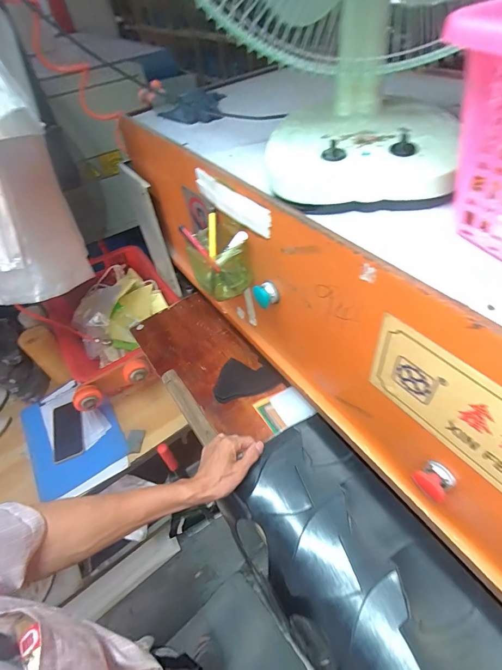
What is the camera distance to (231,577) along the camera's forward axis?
1281 mm

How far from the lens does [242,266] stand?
1.877 ft

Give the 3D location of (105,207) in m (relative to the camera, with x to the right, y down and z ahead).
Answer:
(-0.589, -0.519, 1.411)

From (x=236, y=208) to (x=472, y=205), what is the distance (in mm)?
295

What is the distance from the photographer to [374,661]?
0.407 metres

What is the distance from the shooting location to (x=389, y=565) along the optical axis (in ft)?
1.515

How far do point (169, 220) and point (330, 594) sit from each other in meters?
1.003

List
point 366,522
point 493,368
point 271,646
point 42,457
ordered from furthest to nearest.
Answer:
1. point 271,646
2. point 42,457
3. point 366,522
4. point 493,368

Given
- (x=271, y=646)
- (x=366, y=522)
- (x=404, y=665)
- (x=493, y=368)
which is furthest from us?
(x=271, y=646)

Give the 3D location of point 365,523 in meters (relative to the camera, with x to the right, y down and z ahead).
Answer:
(0.164, 0.271, 0.499)

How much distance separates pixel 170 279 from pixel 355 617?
845 mm

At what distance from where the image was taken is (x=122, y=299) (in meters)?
1.178

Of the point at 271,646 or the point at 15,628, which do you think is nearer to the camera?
the point at 15,628

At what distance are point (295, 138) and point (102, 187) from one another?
3.724 feet

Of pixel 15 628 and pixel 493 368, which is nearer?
pixel 493 368

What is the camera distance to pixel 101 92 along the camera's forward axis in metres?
1.109

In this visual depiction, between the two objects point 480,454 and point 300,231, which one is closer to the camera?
point 480,454

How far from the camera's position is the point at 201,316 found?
0.899 meters

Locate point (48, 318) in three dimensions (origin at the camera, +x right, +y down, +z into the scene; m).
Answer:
(-0.599, -0.047, 1.026)

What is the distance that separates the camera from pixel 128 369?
85.4 centimetres

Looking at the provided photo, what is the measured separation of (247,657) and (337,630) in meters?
1.009

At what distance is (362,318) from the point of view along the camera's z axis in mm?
383

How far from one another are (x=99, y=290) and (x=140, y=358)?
1.437 ft
